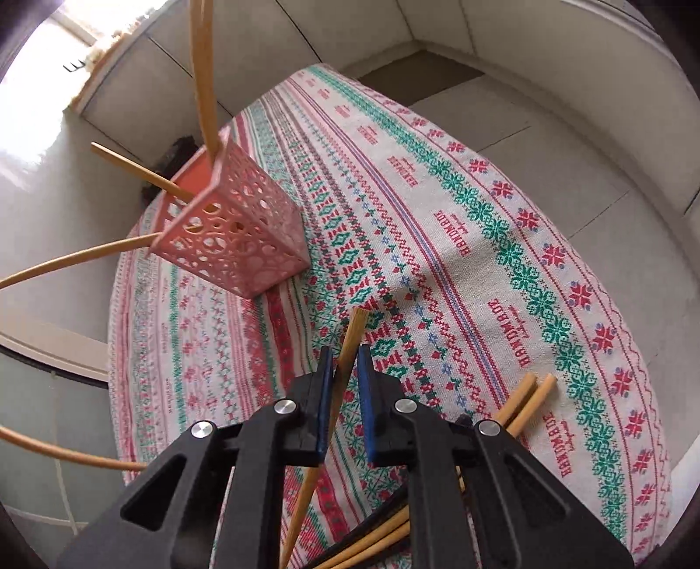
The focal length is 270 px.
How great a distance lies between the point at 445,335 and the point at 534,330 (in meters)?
0.050

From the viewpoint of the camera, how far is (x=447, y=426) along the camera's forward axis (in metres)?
0.067

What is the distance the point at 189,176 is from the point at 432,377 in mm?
211

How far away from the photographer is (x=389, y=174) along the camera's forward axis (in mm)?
193

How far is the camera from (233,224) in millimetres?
140

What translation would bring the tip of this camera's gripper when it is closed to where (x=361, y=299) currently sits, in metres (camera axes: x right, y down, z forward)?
(0.009, -0.031, 0.035)

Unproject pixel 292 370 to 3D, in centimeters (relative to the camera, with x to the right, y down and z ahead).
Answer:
(-3.6, 5.4, 17.2)

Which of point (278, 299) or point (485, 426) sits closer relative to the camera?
point (485, 426)

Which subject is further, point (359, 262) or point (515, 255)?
point (359, 262)

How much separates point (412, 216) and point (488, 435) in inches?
5.63

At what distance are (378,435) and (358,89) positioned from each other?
0.348 metres

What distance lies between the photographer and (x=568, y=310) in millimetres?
107

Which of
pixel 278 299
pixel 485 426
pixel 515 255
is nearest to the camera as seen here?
pixel 485 426

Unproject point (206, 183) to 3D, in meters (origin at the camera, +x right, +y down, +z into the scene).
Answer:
(-0.103, -0.079, 0.171)

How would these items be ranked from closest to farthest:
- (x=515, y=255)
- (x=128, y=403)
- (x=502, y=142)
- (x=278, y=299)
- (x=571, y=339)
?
(x=571, y=339) → (x=515, y=255) → (x=278, y=299) → (x=128, y=403) → (x=502, y=142)

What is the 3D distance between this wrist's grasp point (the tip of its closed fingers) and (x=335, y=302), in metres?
0.054

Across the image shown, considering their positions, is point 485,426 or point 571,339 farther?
point 571,339

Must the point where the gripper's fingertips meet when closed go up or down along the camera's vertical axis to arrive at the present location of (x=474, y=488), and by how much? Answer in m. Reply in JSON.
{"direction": "down", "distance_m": 0.017}

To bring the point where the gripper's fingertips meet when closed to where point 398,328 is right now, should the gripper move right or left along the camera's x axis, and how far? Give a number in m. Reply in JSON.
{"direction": "right", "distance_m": 0.029}

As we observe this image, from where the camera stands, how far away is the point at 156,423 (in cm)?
22.6

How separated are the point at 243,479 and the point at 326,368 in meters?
0.058

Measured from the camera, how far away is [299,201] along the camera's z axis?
0.232m

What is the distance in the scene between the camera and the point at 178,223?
123 millimetres

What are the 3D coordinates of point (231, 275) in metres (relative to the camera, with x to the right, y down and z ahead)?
(-0.082, -0.010, 0.181)

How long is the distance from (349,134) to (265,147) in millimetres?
125

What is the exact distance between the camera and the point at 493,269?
13.6 cm

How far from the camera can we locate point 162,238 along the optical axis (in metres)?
0.128
